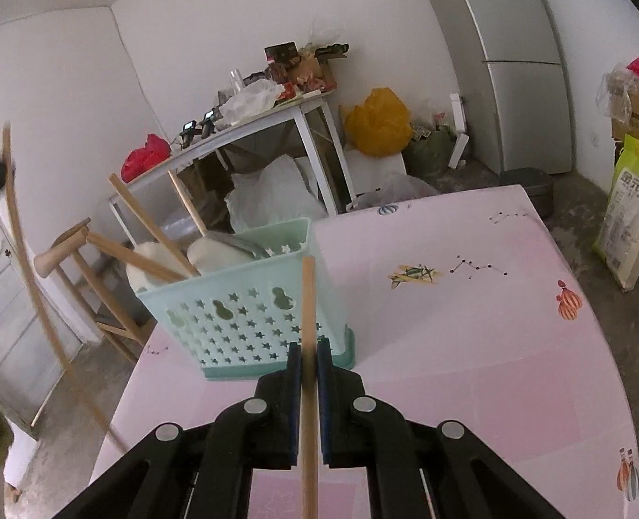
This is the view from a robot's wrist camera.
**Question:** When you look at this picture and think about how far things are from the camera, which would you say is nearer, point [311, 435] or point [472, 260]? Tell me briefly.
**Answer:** point [311, 435]

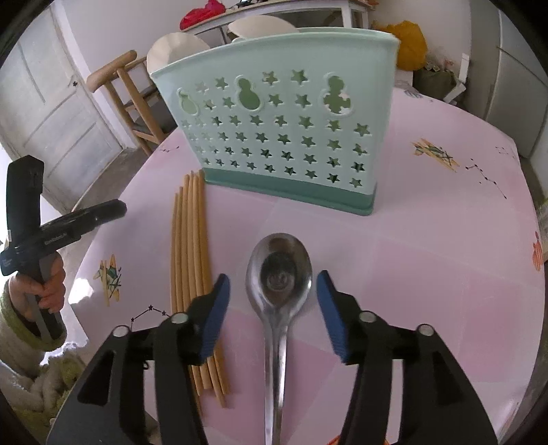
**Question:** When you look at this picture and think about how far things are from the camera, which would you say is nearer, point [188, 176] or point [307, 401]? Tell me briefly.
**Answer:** point [307, 401]

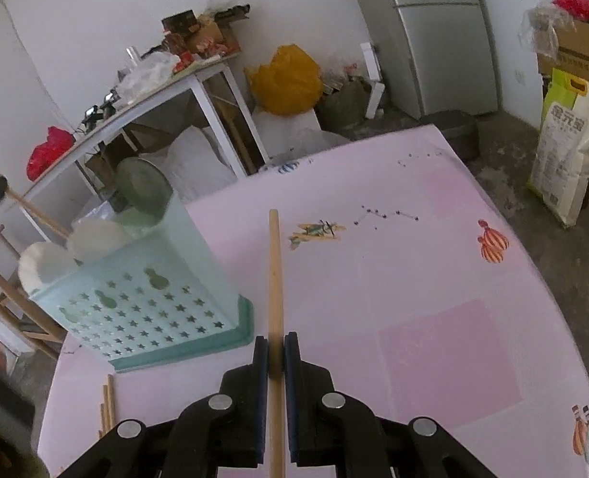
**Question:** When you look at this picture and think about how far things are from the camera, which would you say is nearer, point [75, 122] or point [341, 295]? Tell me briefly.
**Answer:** point [341, 295]

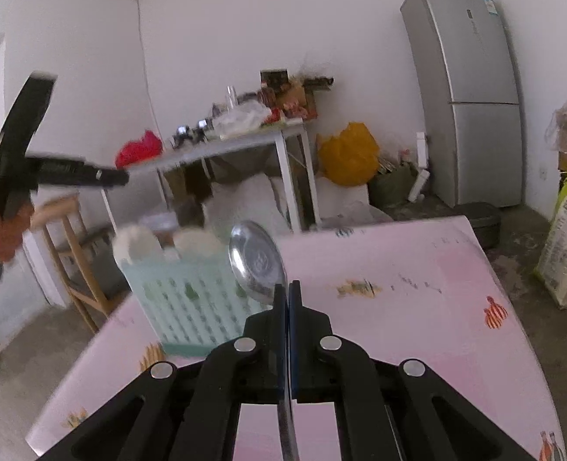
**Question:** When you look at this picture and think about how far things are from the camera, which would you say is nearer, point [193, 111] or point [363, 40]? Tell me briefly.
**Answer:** point [363, 40]

